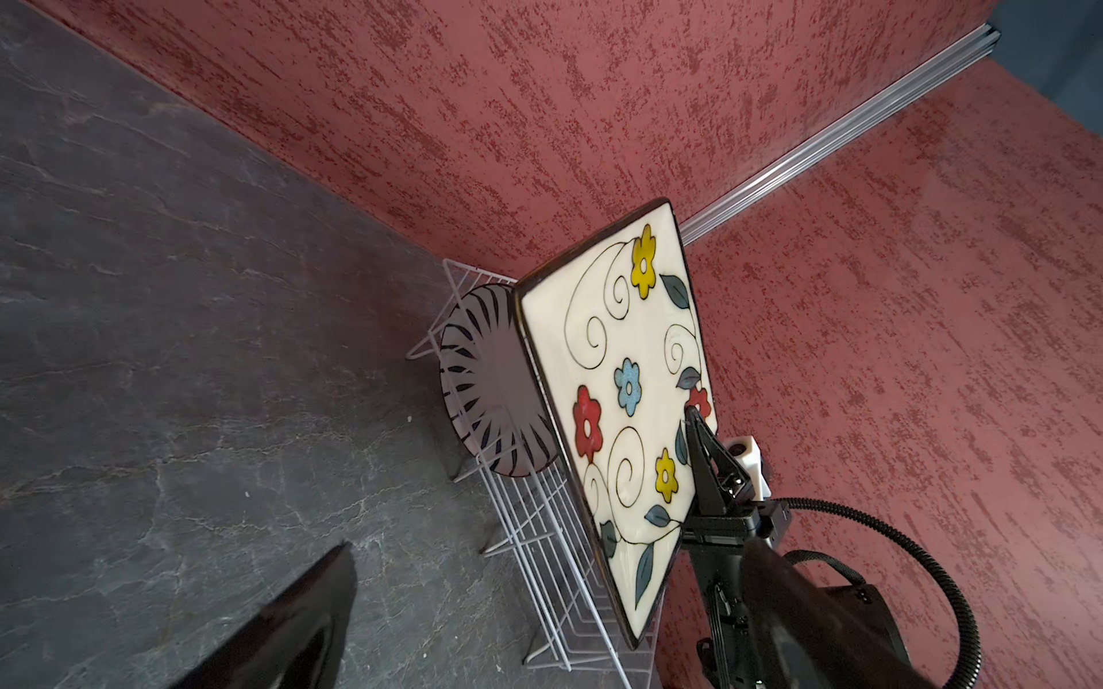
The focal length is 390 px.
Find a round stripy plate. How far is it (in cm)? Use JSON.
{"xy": [477, 382], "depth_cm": 46.8}
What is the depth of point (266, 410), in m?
0.30
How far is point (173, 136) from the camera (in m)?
0.34
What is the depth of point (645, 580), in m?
0.23
